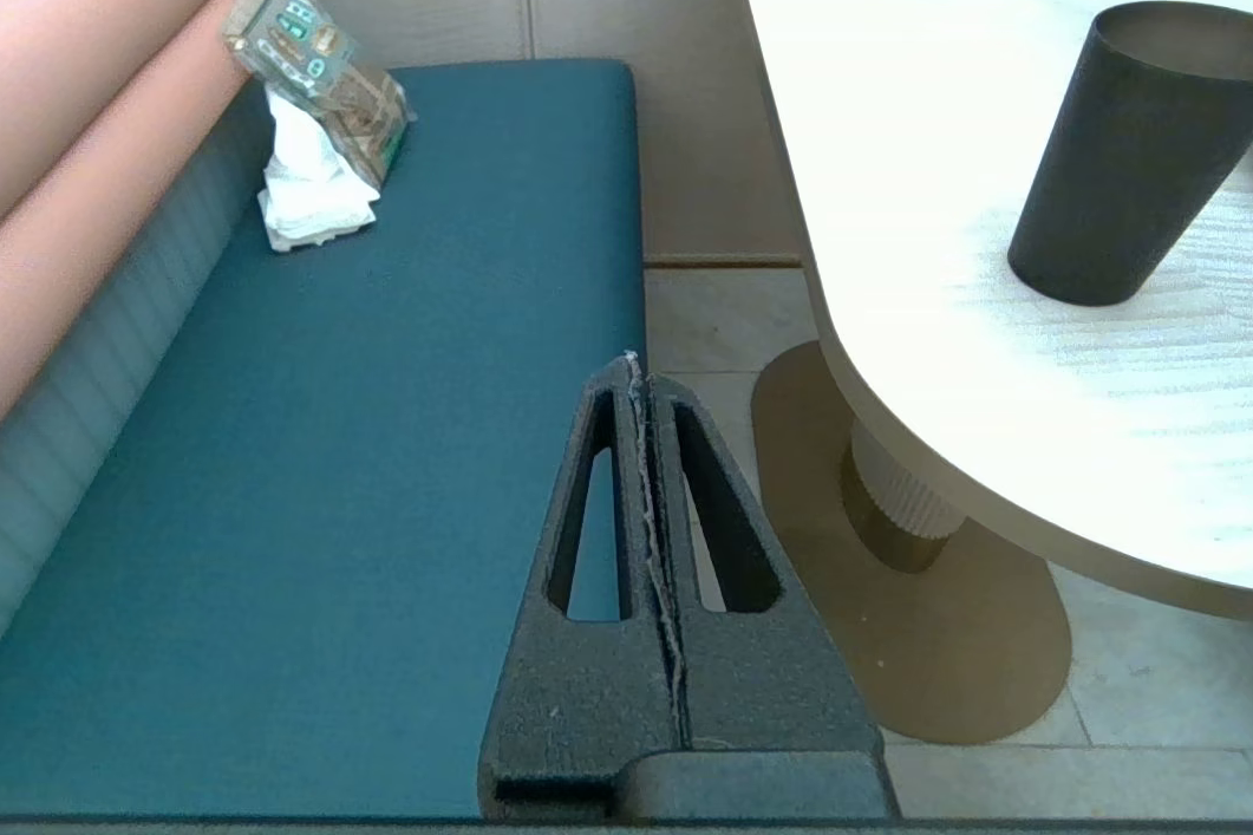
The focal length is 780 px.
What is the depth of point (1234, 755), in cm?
92.2
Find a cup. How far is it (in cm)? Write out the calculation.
Pixel: (1140, 150)
Opposite edges: (1069, 84), (1211, 196)
Apparent span = √((1211 - 1069)² + (196 - 84)²) = 181 px
Actual span ≈ 7.8 cm
Depth = focal length × actual span / apparent span = 780 × 7.8 / 181 = 33.6 cm
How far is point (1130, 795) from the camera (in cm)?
89.9
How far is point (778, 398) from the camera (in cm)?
132.0
